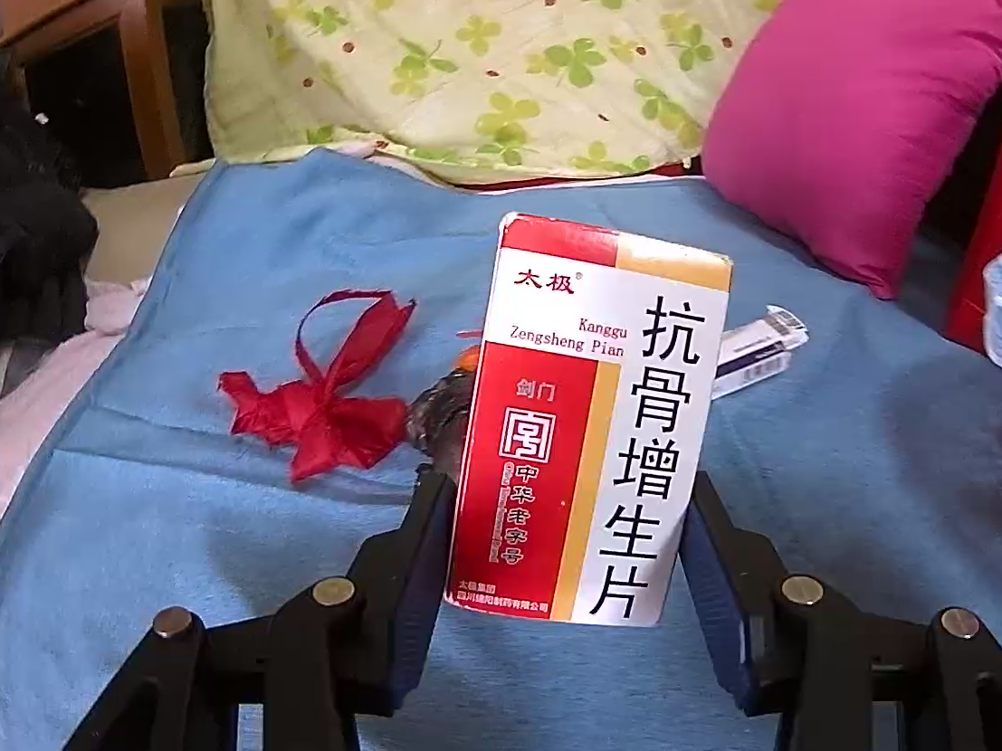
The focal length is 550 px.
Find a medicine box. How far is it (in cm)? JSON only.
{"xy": [594, 420], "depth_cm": 10.3}
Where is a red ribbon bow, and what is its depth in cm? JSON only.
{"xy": [331, 397], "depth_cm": 32.5}
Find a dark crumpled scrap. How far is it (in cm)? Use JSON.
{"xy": [440, 420], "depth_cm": 28.6}
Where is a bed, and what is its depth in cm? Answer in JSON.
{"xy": [218, 537], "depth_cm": 25.5}
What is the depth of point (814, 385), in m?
0.349
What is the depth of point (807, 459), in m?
0.297
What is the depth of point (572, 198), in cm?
66.4
